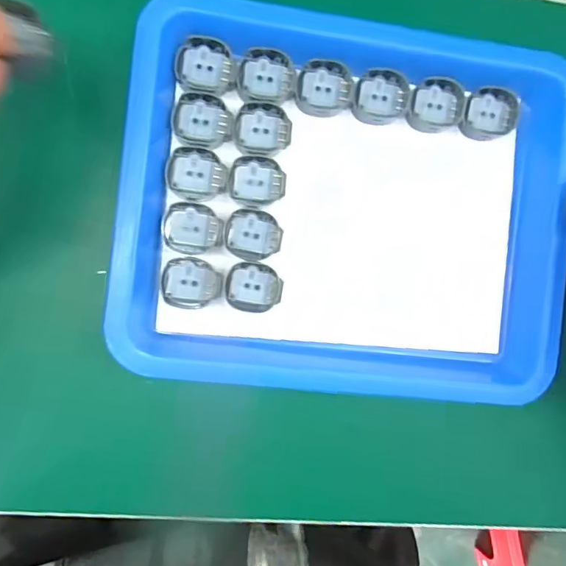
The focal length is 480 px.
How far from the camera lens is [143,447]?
0.38 metres

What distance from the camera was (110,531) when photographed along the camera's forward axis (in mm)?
320

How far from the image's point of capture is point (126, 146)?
0.703 ft

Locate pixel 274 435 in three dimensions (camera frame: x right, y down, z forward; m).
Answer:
(-0.007, 0.123, 0.395)

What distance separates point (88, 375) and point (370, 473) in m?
0.23

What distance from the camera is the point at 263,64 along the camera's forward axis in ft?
0.77

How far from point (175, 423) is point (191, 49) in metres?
0.28

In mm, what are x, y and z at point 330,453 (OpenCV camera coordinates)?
(38, 135, 385)

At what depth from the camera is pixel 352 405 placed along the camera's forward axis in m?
0.39

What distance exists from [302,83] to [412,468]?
0.931ft

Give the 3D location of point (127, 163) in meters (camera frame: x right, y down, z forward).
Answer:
(-0.069, -0.054, 0.215)

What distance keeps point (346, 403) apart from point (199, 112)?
0.26m

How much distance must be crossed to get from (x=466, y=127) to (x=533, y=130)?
36mm

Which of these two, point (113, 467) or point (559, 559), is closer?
point (113, 467)

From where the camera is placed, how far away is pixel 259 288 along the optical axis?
0.24 metres

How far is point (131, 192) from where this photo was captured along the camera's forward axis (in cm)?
21.6

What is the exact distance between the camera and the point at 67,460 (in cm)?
34.5

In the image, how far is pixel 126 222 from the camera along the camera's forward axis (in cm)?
21.7

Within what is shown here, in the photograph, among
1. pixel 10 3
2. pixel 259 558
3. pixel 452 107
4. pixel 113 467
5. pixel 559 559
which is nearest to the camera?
pixel 10 3

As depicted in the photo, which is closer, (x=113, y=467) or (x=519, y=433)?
(x=519, y=433)

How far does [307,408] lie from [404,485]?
0.09 metres

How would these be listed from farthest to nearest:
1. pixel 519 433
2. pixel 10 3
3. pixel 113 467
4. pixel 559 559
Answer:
pixel 559 559
pixel 113 467
pixel 519 433
pixel 10 3

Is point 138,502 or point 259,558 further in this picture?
point 138,502
